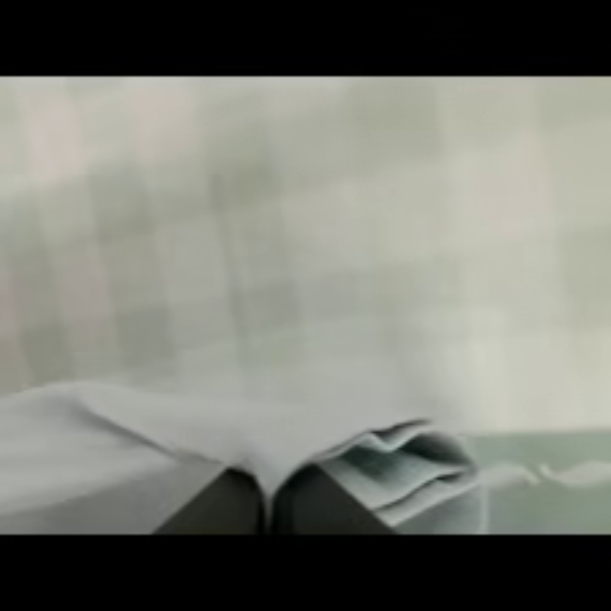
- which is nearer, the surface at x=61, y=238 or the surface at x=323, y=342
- the surface at x=323, y=342
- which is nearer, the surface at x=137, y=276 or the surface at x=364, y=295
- the surface at x=364, y=295
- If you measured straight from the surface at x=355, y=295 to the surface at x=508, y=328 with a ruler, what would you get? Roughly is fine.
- approximately 7 cm
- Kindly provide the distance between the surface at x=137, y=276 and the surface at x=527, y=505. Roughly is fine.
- approximately 23 cm
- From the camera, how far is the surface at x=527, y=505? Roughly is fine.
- approximately 29 cm
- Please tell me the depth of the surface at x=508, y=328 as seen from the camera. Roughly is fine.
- approximately 28 cm
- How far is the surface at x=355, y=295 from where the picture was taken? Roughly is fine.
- approximately 30 cm
